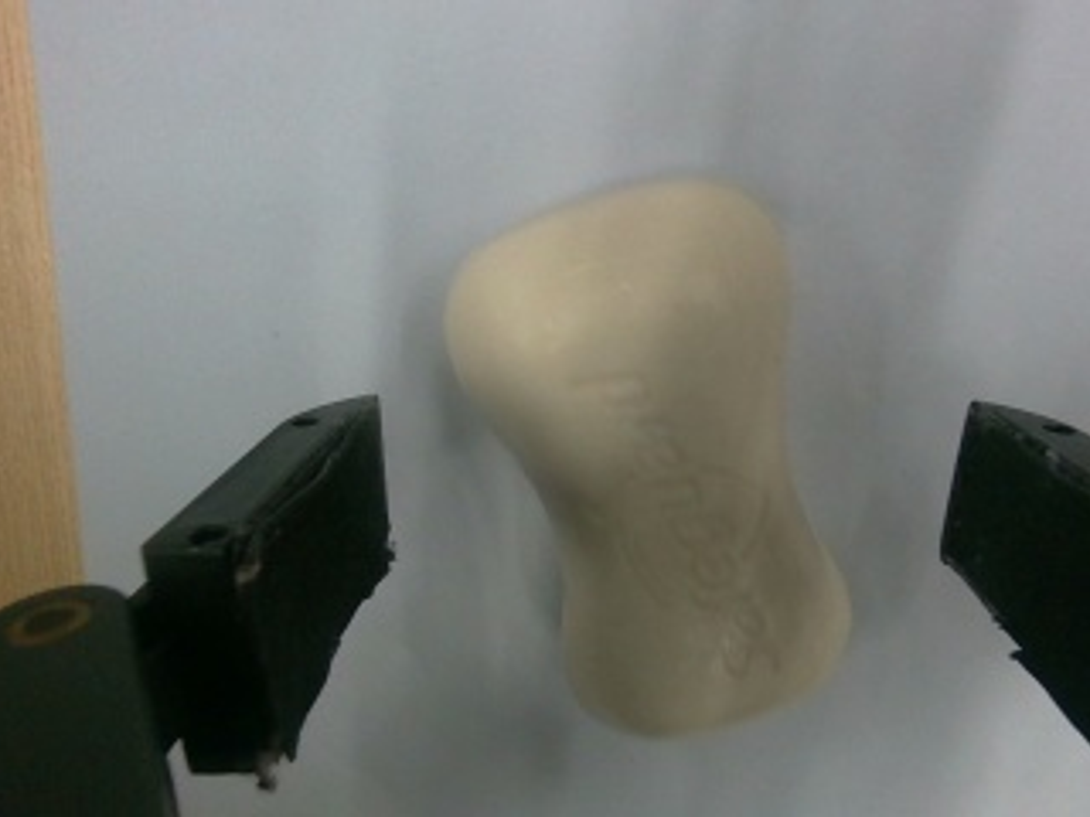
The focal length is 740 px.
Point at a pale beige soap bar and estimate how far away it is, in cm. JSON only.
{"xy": [621, 304], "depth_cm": 10.1}
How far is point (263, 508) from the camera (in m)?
0.068
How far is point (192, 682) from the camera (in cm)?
6.5
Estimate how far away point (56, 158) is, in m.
0.113
